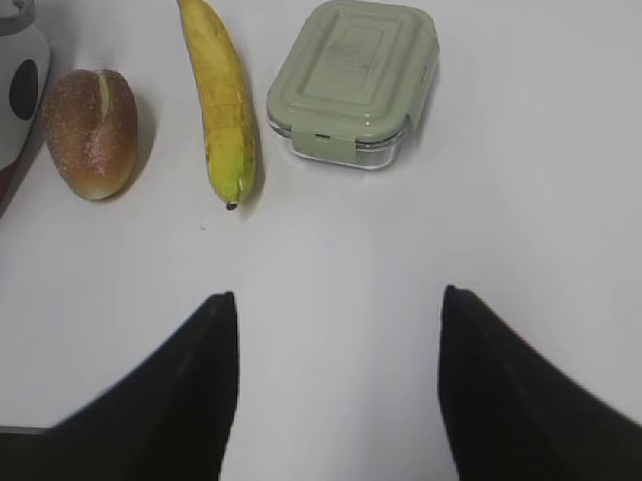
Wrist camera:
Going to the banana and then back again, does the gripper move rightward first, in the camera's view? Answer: No.
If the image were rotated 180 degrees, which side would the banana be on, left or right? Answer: Right.
